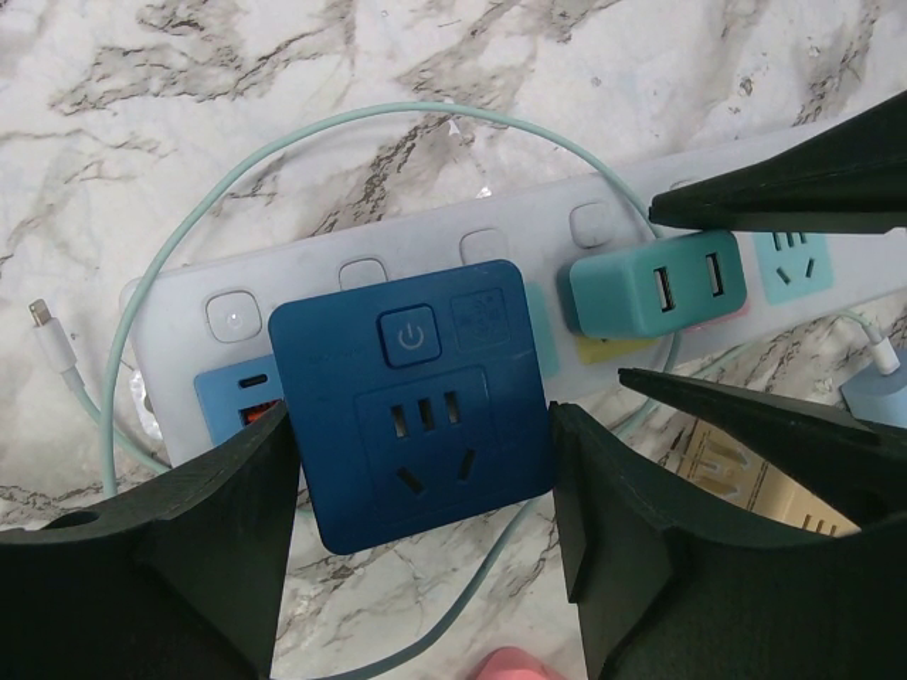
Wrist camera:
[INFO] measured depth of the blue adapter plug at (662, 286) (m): 0.156
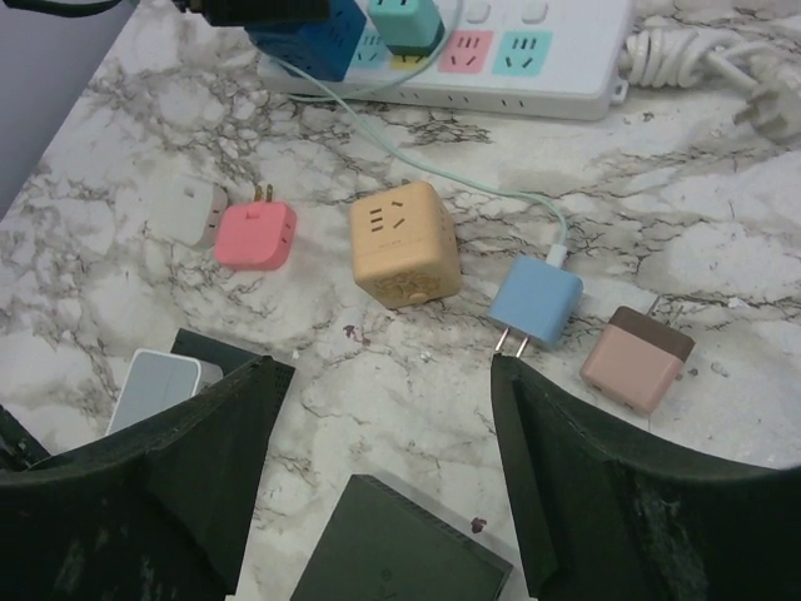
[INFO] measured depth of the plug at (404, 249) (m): 0.285
